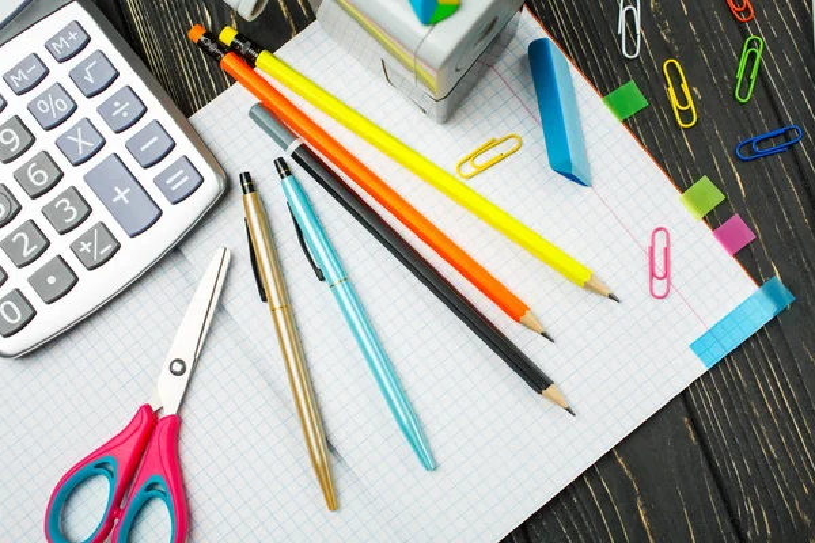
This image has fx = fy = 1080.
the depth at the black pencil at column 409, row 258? approx. 16.7in
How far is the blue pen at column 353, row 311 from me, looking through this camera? approx. 16.8in
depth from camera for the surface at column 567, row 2 approx. 17.5in
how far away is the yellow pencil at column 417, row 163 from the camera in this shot approx. 16.9in
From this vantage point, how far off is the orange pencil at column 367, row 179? approx. 16.8in
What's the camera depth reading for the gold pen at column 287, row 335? approx. 16.8in
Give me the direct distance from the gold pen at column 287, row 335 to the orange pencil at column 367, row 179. approx. 2.7in
